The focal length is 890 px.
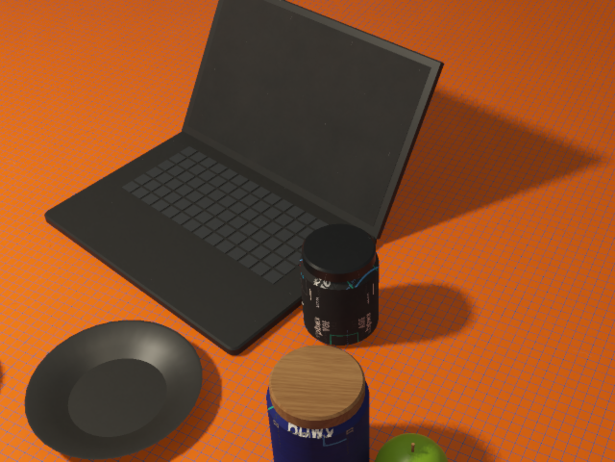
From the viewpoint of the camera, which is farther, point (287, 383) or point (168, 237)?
point (168, 237)

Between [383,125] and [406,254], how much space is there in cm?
14.6

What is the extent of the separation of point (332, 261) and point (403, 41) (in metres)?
0.617

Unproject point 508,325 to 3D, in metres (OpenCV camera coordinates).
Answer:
(0.206, 0.097, 0.916)

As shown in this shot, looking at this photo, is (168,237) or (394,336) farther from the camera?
(168,237)

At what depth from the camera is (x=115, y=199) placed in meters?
1.085

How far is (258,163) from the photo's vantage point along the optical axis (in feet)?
3.646

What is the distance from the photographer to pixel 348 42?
102.1cm

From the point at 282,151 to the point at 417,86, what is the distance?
19.9cm

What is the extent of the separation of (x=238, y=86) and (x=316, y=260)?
0.358 meters

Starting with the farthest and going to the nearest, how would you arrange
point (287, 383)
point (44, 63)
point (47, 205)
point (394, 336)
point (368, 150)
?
point (44, 63) → point (47, 205) → point (368, 150) → point (394, 336) → point (287, 383)

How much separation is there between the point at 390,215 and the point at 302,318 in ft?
0.632

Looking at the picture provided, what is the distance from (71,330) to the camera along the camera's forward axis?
0.940 metres

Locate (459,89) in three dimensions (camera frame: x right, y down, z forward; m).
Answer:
(0.214, -0.198, 1.255)

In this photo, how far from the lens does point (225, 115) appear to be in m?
1.141

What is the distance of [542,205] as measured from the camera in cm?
105.8

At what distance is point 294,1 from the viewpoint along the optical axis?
1.482 m

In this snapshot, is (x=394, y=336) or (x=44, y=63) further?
(x=44, y=63)

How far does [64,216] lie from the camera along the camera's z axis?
1.066m

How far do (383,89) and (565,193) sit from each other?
263 millimetres

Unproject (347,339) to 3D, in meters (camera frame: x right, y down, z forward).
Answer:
(0.040, 0.108, 0.893)

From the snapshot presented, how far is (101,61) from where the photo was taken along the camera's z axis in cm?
136.4

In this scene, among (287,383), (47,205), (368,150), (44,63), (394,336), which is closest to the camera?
(287,383)
